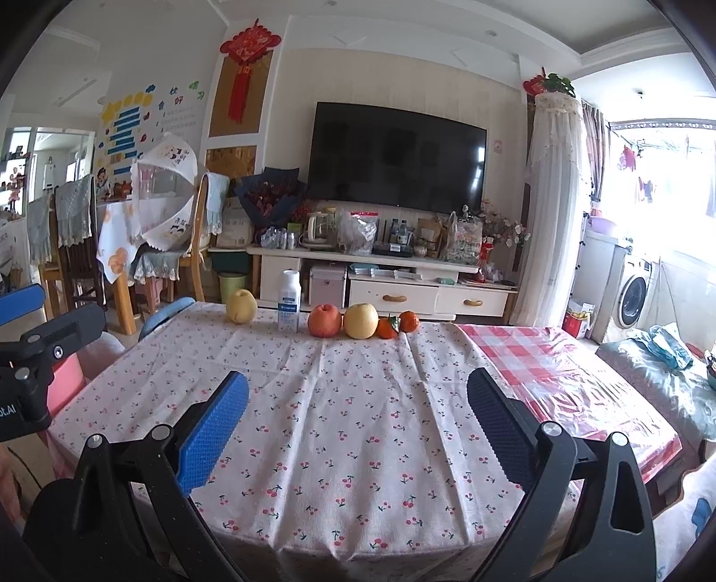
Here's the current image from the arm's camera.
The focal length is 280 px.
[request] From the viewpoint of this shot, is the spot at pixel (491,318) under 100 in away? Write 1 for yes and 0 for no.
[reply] 1
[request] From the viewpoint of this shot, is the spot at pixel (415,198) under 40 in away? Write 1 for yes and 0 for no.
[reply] 0
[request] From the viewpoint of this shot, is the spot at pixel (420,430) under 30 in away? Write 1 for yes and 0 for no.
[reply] 1
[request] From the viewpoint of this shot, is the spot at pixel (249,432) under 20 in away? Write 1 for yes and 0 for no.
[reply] 1
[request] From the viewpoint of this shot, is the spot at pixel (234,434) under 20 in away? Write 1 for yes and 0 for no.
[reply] 1
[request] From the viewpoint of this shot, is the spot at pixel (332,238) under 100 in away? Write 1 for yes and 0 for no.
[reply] 1
